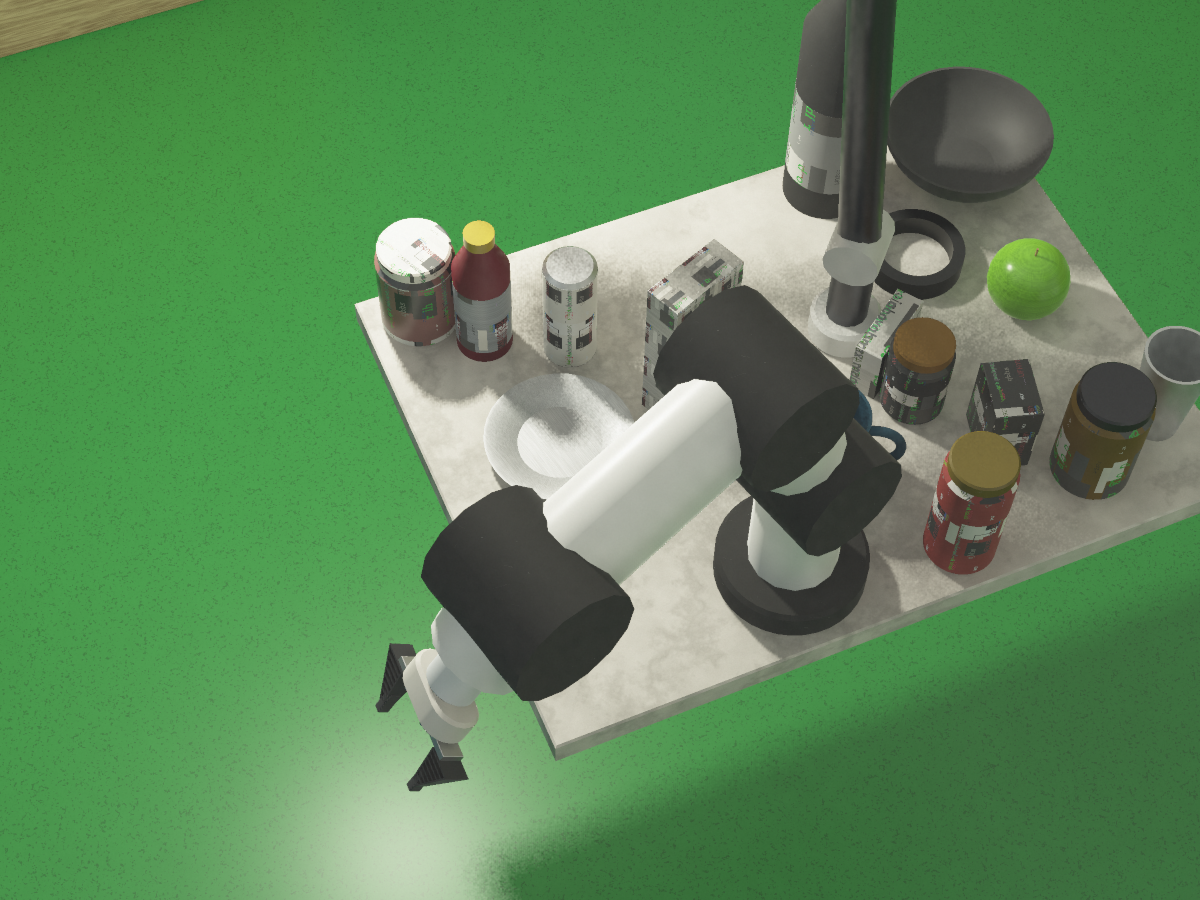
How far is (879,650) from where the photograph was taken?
107.83 inches

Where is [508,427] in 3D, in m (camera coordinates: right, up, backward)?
(-0.089, 0.022, -1.996)

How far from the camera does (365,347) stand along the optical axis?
3.002m

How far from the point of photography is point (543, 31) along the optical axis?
3.358m

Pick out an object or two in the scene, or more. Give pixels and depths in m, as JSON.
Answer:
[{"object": "bottle", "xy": [482, 295], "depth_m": 1.960}]

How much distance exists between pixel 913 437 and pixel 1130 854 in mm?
858

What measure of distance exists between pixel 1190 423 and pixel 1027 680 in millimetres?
771

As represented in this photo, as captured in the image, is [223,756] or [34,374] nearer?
[223,756]

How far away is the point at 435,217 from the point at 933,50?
873mm

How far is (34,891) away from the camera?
2540 mm

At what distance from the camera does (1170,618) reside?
2.771 metres

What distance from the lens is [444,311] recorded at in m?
2.023

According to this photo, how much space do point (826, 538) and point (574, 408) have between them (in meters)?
0.363

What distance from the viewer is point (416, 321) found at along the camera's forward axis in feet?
6.622

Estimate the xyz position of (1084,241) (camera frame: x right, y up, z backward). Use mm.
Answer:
(739, 318, -3129)

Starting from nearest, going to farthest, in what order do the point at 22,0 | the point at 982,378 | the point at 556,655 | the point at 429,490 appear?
the point at 556,655 < the point at 982,378 < the point at 429,490 < the point at 22,0

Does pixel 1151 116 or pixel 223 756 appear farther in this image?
pixel 1151 116

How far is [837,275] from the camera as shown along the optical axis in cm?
196.3
